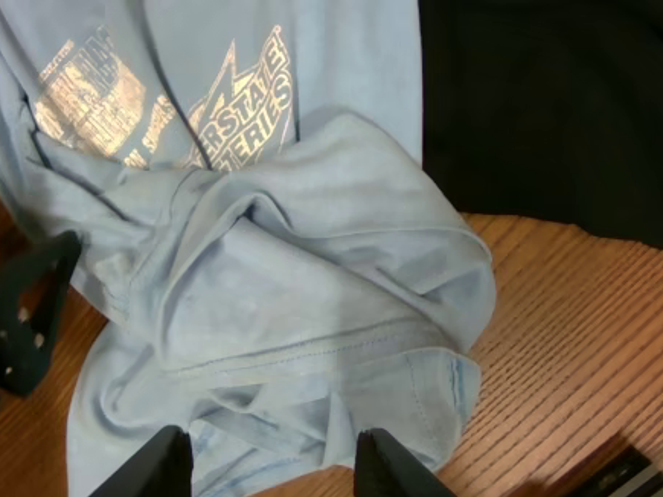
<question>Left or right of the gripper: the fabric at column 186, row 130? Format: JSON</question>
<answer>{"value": "left"}</answer>
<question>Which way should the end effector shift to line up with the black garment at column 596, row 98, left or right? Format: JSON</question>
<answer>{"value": "right"}</answer>
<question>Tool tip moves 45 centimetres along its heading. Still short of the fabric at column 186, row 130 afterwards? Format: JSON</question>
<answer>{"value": false}</answer>
